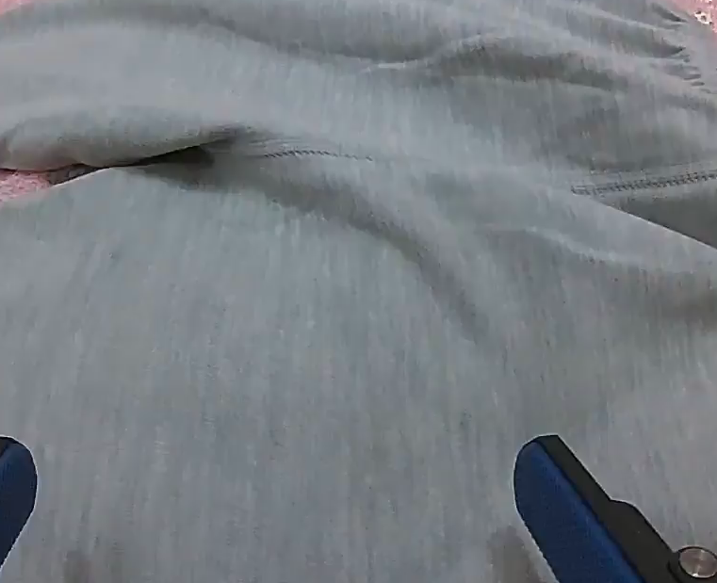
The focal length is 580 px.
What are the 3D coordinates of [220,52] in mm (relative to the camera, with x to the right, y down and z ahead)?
(-58, -105, 235)

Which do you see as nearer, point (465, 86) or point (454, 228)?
point (454, 228)

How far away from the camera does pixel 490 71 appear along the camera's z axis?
0.208 meters

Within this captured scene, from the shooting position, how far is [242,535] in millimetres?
123

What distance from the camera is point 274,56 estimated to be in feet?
0.759

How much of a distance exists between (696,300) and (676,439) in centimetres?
4.1

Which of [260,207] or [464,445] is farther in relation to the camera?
[260,207]

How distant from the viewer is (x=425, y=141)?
0.193m

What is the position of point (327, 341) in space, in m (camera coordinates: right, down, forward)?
(-0.008, 0.013, 0.151)

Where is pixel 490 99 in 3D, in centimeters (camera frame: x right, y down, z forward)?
(4.9, -6.9, 20.1)

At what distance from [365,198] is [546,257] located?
0.057 meters

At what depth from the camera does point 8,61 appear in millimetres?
265

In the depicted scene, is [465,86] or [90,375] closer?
[90,375]

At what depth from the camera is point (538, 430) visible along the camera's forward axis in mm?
132

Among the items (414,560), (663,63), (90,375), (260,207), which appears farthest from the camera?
(663,63)

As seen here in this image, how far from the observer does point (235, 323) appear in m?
0.156

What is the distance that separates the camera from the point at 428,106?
0.669 feet

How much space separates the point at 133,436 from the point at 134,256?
0.197 ft

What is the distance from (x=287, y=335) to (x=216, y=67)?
0.138 meters

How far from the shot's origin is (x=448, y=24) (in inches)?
8.96

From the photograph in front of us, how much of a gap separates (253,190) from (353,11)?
11.4cm

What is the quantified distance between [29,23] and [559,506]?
1.159ft

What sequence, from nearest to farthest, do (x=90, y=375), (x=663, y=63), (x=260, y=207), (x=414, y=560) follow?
(x=414, y=560)
(x=90, y=375)
(x=260, y=207)
(x=663, y=63)
